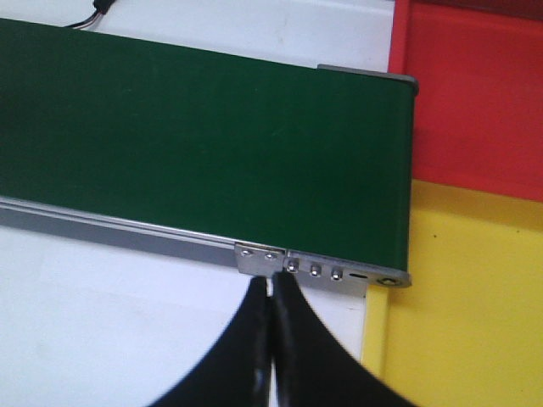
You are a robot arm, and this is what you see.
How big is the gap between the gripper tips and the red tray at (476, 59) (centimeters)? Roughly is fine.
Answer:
I estimate 41 centimeters.
